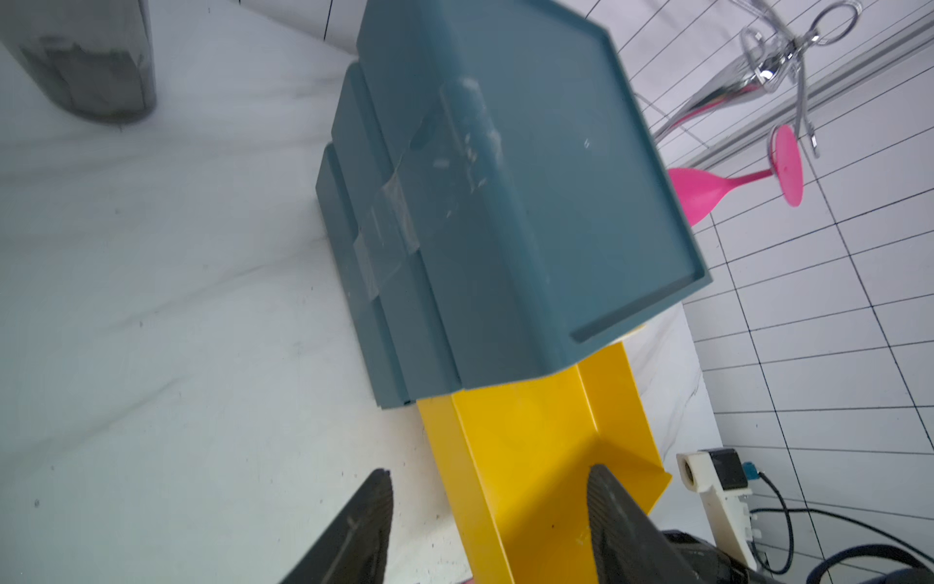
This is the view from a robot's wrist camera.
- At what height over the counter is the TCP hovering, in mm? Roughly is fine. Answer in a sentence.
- The tips are 218 millimeters up.
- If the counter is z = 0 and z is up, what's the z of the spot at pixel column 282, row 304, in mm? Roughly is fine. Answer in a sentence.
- It's 0 millimeters up.
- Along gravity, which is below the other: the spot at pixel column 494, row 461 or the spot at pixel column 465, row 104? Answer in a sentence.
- It's the spot at pixel column 494, row 461.
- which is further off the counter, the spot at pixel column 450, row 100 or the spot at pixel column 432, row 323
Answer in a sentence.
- The spot at pixel column 450, row 100 is higher.
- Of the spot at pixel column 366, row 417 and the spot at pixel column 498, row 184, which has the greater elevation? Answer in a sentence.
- It's the spot at pixel column 498, row 184.
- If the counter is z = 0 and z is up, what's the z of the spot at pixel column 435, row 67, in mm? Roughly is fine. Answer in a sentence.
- It's 213 millimeters up.
